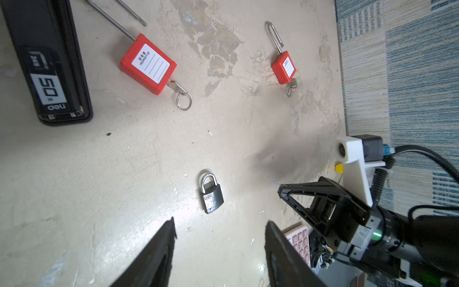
Could you tell me the width of the dark grey padlock at [212, 196] in cm?
Answer: 2.8 centimeters
